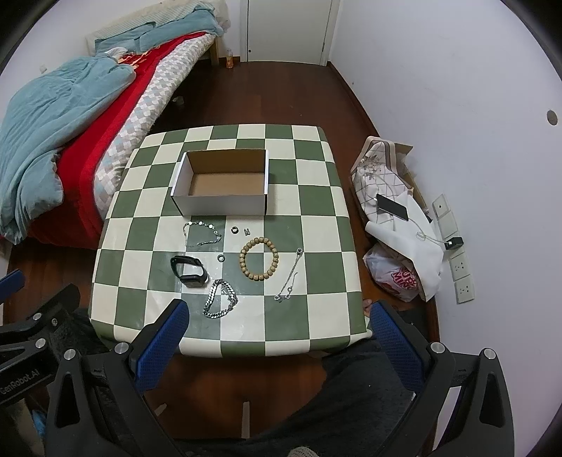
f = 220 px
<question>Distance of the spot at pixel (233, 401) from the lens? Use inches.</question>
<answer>Around 23.7 inches.</answer>
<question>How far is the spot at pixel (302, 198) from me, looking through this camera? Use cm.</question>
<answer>The camera is 44.8 centimetres from the spot at pixel (302, 198).</answer>
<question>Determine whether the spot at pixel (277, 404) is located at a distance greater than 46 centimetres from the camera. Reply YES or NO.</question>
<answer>YES</answer>
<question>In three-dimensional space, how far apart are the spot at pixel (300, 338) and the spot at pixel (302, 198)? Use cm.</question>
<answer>It comes to 27.5 centimetres.</answer>
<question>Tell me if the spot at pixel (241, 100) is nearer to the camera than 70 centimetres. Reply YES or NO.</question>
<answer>NO</answer>
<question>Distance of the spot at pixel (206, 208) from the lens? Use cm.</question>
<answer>The depth is 39.3 centimetres.</answer>
